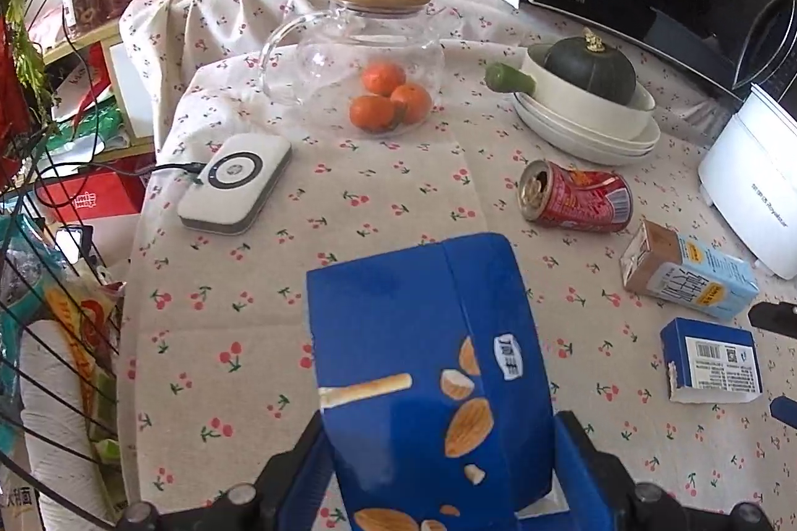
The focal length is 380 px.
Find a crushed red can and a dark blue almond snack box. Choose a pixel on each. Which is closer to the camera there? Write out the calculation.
Crushed red can: at (553, 195), depth ~ 25.1 cm
Dark blue almond snack box: at (430, 373), depth ~ 10.5 cm
Comparison: 10.5 < 25.1
Closer: dark blue almond snack box
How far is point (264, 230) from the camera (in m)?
0.226
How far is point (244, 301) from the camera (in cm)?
20.0
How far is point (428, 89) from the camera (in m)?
0.317
